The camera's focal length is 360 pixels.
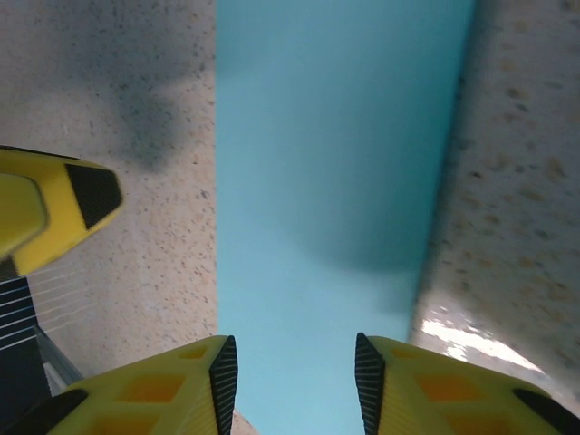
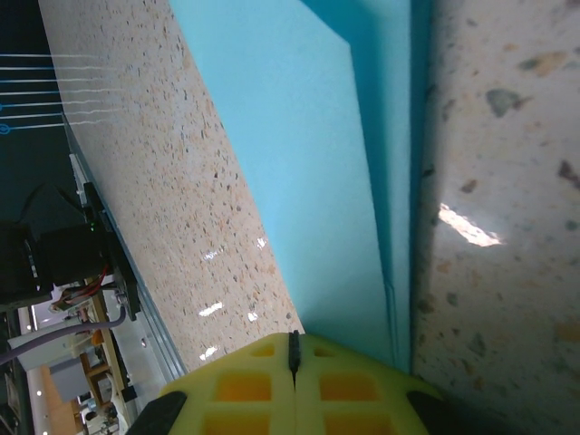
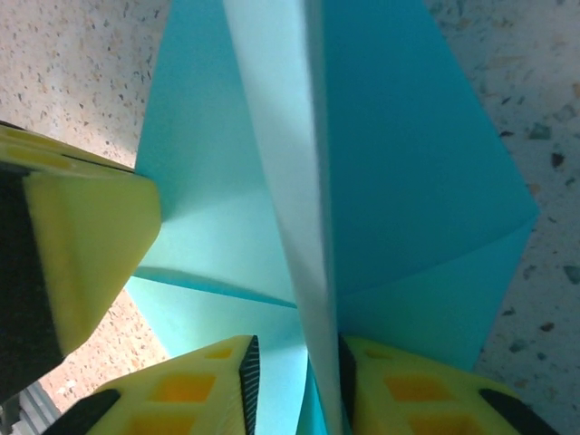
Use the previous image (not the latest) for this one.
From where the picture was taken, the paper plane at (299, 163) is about 75mm away.
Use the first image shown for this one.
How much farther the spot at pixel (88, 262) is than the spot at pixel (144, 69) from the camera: 140mm.
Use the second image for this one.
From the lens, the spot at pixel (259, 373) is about 70mm away.
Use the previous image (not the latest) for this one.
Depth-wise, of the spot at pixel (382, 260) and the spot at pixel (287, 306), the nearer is the spot at pixel (382, 260).
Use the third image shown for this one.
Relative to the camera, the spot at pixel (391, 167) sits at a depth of 75mm.
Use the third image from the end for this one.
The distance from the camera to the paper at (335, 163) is 119mm.
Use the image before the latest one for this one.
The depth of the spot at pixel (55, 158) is 628mm.
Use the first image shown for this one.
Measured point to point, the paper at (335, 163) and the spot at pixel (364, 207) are 18mm apart.
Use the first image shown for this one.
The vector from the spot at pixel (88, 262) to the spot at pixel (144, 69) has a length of 215mm.
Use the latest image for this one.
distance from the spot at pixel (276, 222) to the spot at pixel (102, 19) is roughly 109mm
